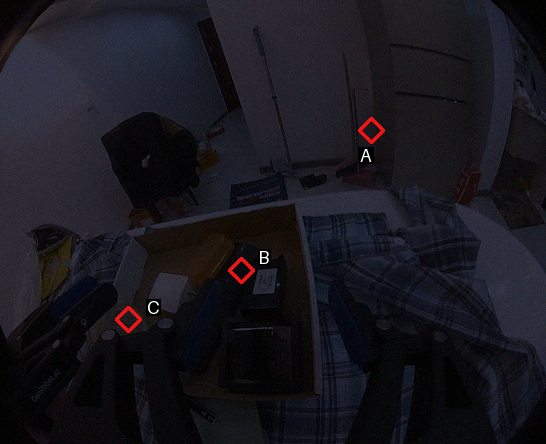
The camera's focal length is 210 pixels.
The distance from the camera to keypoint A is 128.3 cm.
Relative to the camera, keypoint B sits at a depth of 21.7 cm.
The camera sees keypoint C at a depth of 16.2 cm.
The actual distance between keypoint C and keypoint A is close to 163.1 cm.
